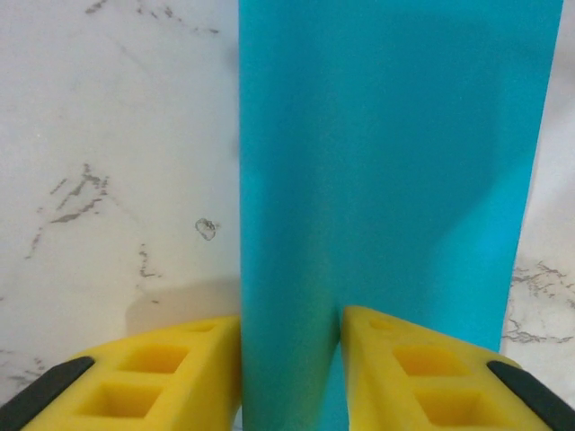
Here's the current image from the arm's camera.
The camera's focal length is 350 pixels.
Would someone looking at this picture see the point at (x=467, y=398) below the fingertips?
yes
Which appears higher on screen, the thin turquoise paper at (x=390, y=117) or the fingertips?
the thin turquoise paper at (x=390, y=117)
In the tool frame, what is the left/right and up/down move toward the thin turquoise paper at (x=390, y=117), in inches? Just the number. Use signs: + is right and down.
[0.9, -2.0]
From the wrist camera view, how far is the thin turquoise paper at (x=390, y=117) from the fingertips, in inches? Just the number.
2.3
